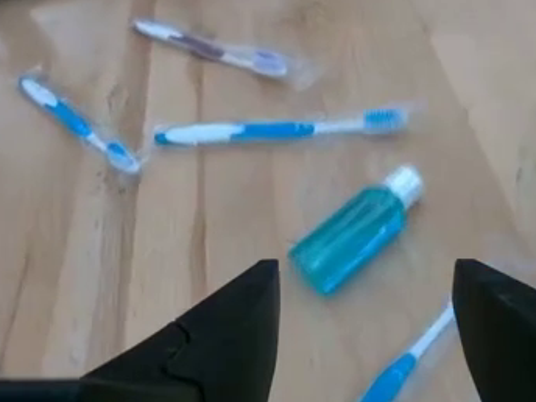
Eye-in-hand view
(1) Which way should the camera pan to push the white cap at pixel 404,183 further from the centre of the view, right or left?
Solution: left
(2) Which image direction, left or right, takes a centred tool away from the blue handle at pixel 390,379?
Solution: left
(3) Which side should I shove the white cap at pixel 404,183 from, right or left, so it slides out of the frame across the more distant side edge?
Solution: right
